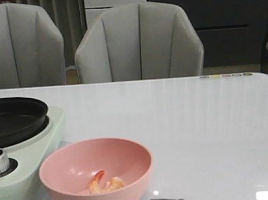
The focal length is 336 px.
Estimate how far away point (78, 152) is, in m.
0.445
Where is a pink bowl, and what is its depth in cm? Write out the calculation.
Position in the image: (64, 171)
Edges: (49, 191), (151, 155)
Size in pixels = √((151 - 49)² + (191 - 155)²) = 108 px
Actual size ≈ 12.5 cm
Distance = focal length × actual size / size in pixels = 336 × 12.5 / 108 = 38.9 cm
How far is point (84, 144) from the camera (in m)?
0.449
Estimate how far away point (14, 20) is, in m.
1.687
